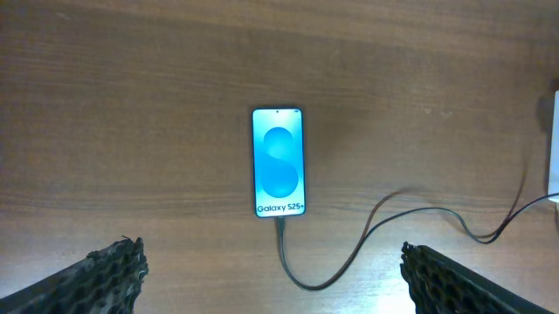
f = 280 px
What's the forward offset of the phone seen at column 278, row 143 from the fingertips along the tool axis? 31.1 cm
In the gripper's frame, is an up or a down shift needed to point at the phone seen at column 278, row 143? down
